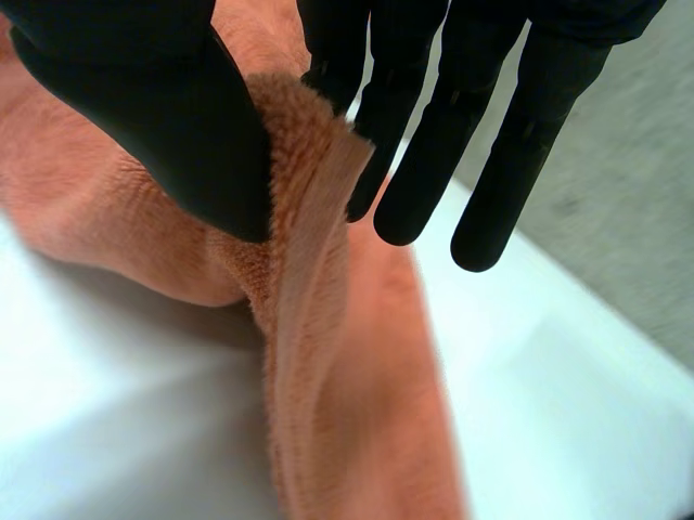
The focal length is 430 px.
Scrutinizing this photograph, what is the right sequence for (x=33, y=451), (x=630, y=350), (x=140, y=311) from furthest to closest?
1. (x=630, y=350)
2. (x=140, y=311)
3. (x=33, y=451)

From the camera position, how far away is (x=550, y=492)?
0.816 ft

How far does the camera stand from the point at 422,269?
0.378 metres

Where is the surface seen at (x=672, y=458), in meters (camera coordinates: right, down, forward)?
(0.273, 0.168, 0.350)

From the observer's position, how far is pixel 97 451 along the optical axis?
0.156 meters

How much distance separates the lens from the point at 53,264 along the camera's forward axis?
20.2 cm

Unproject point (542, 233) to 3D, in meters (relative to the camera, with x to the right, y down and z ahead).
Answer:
(0.290, -0.033, 0.618)

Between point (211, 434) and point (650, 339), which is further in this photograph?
point (650, 339)

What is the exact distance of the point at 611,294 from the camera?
0.582 meters

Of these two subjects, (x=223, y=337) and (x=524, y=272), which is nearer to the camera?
(x=223, y=337)

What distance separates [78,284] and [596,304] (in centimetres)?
58.9

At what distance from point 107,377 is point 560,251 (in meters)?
0.599

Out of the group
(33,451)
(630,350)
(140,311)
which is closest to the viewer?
(33,451)

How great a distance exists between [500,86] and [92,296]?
0.608 m

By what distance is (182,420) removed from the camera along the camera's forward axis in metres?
0.177

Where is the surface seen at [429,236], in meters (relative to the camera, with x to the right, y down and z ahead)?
(0.089, -0.020, 0.439)

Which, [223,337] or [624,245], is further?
[624,245]

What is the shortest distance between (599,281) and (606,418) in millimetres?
301

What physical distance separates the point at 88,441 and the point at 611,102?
642mm

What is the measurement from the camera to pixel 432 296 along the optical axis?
0.352m

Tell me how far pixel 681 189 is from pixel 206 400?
59.6cm

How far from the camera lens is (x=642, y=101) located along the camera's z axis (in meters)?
0.525

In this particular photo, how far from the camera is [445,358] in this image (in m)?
0.296
